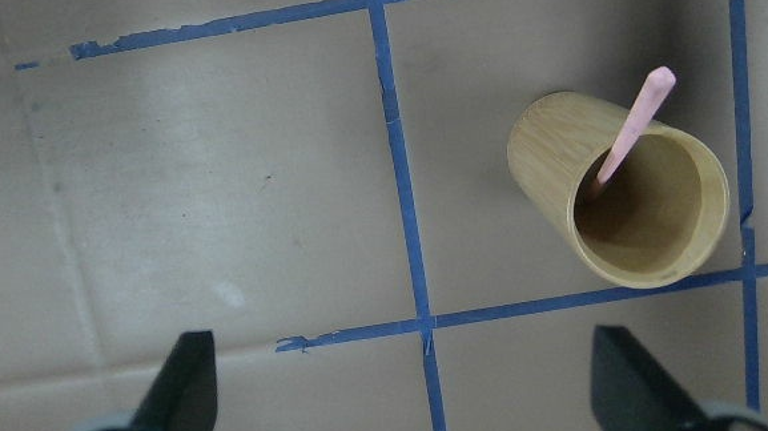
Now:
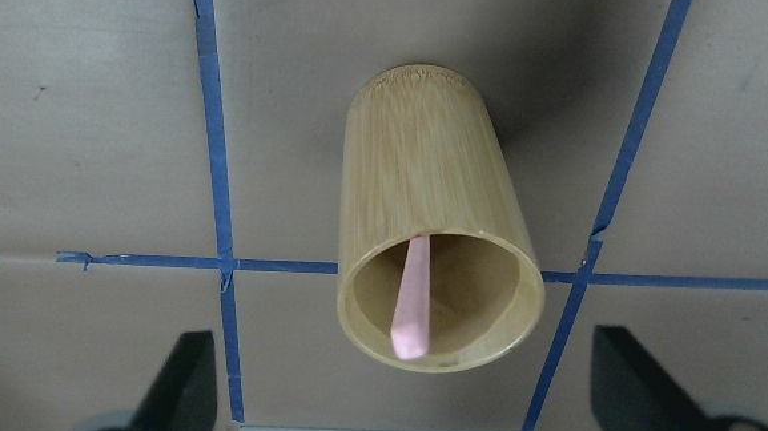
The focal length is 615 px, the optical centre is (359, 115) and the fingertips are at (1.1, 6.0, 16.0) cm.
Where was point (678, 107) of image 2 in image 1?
[767, 85]
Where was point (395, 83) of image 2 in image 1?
[543, 103]
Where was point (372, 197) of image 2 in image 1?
[566, 147]
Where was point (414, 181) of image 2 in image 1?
[594, 124]
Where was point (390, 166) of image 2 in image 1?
[570, 128]
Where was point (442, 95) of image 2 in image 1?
[584, 98]
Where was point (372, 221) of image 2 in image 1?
[576, 155]
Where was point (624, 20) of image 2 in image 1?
[700, 24]
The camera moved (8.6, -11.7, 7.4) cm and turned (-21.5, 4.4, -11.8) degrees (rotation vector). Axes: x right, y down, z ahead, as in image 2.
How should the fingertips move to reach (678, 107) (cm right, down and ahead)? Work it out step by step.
In image 1: (767, 85)
Lens distortion: small
With the camera's turn undone = (767, 85) rotated by (21.5, -4.4, 11.8) degrees = (747, -68)
Disparity in y = -68 - 107 = -175 px
Pixels from centre = -68 - 115 = -183 px
Depth = (focal length * move down - pixels from centre * move ahead) / disparity = (615 * (-11.7) - (-183) * 7.4) / (-175) = (-7195.5 - (-1354.2)) / (-175) = -5841.3 / (-175) = 33.4 cm
Right of the camera = (x - centre x) * depth / focal length = (678 - 359) * 33.4 / 615 = 17.3 cm
Down from the camera = (y - centre y) * depth / focal length = (107 - 115) * 33.4 / 615 = -0.4 cm
From the fingertips = (right, down, depth) - fingertips = (17.3, -0.4, 33.4) - (1.1, 6.0, 16.0) = (16.2, -6.4, 17.4) cm
Between the fingers? no
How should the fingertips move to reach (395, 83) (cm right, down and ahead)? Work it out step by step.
In image 1: (543, 103)
Lens distortion: small
With the camera's turn undone = (543, 103) rotated by (21.5, -4.4, 11.8) degrees = (526, -100)
Disparity in y = -100 - 83 = -183 px
Pixels from centre = -100 - 115 = -215 px
Depth = (focal length * move down - pixels from centre * move ahead) / disparity = (615 * (-11.7) - (-215) * 7.4) / (-183) = (-7195.5 - (-1591)) / (-183) = -5604.5 / (-183) = 30.6 cm
Right of the camera = (x - centre x) * depth / focal length = (395 - 359) * 30.6 / 615 = 1.8 cm
Down from the camera = (y - centre y) * depth / focal length = (83 - 115) * 30.6 / 615 = -1.6 cm
From the fingertips = (right, down, depth) - fingertips = (1.8, -1.6, 30.6) - (1.1, 6.0, 16.0) = (0.7, -7.6, 14.6) cm
Between the fingers? no
